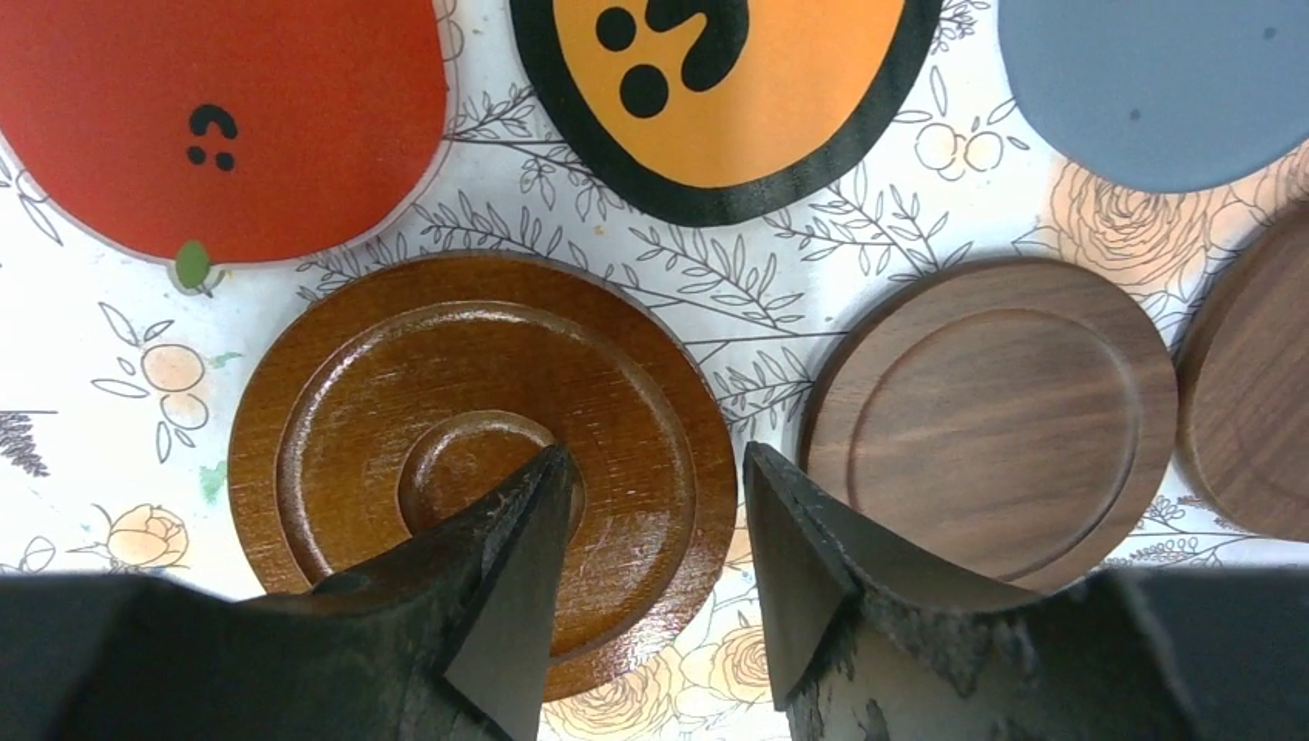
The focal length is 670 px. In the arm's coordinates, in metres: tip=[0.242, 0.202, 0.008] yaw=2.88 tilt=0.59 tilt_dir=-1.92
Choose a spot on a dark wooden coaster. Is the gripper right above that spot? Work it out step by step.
Dark wooden coaster: at (1243, 374)
Where the gripper would land: (657, 460)
Error right in the image ≈ 0.137 m
Error up in the image ≈ 0.016 m
Image right, in the arm's axes = (cos(yaw), sin(yaw)) = (cos(2.88), sin(2.88)) = (-0.966, 0.259)
Image up, in the arm's axes = (-sin(yaw), cos(yaw)) = (-0.259, -0.966)
Move = error right · image right + error up · image up = 0.137 · (-0.966, 0.259) + 0.016 · (-0.259, -0.966) = (-0.136, 0.020) m
Goal = tip + move = (0.242, 0.202) + (-0.136, 0.020) = (0.106, 0.222) m
Length of the move = √((-0.136)² + 0.020²) = 0.137 m
Lined up (within 0.02 m)? 0.137 ≥ 0.02, so no
